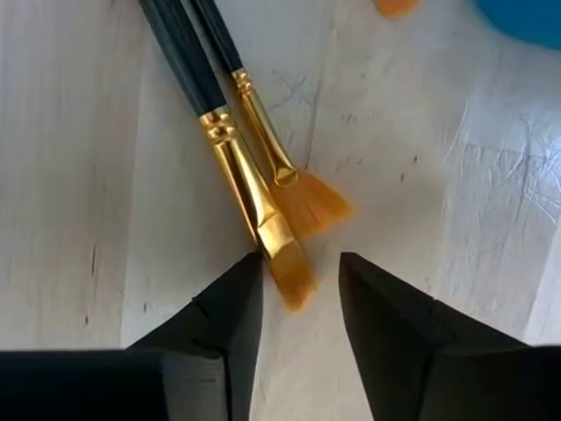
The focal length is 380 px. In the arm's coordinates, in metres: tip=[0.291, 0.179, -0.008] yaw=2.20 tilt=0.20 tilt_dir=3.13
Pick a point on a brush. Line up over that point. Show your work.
Brush: pixel (206, 92)
Where the gripper would land: (309, 272)
Gap right in the image ≈ -0.028 m
Gap up in the image ≈ 0.048 m
Image right, in the arm's axes = (cos(yaw), sin(yaw)) = (cos(2.20), sin(2.20)) = (-0.589, 0.808)
Image up, in the arm's axes = (-sin(yaw), cos(yaw)) = (-0.808, -0.589)
Move = gap right * image right + gap up * image up = -0.028 * (-0.589, 0.808) + 0.048 * (-0.808, -0.589) = (-0.022, -0.051) m
Goal = tip + move = (0.291, 0.179) + (-0.022, -0.051) = (0.269, 0.128) m
Distance to move = sqrt((-0.022)^2 + (-0.051)^2) = 0.056 m
Already lined up (within 0.02 m)? 0.056 >= 0.02, so no
